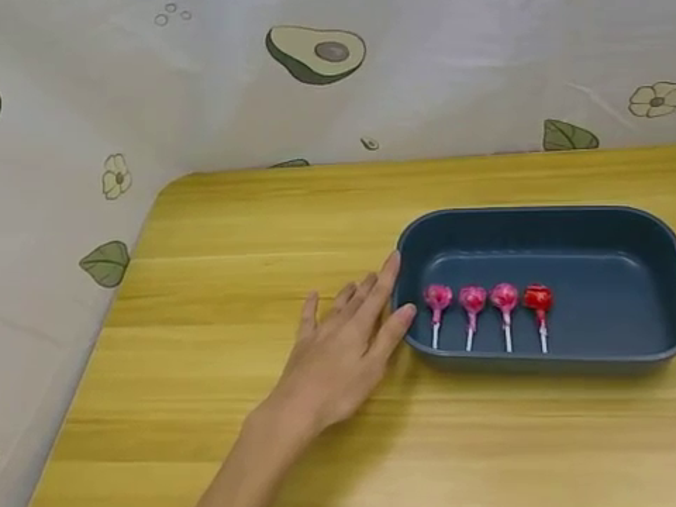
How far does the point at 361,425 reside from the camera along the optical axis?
1.902 ft

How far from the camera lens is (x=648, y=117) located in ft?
2.152

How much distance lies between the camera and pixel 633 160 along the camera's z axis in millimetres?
688

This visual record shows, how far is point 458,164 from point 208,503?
1.479 ft

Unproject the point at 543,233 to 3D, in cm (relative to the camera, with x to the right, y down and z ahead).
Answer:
(19.8, -2.2, 62.3)

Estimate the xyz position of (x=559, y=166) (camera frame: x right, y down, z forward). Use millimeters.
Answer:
(245, -106, 704)

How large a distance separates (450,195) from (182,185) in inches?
12.67

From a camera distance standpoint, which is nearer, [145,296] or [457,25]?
[457,25]

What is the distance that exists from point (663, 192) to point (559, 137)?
0.406ft

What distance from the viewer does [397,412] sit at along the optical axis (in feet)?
1.902

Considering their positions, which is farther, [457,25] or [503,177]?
[503,177]

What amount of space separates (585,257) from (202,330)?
0.373m

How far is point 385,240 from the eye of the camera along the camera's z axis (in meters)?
0.697

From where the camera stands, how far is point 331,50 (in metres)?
0.620

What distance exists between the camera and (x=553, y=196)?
0.685m

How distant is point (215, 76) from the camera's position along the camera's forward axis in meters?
0.673

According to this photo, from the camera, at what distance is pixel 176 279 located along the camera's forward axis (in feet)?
2.375

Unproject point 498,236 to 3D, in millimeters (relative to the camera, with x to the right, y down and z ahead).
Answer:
(156, -19, 631)

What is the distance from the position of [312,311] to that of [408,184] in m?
0.213

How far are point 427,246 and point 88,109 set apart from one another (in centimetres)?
36.7
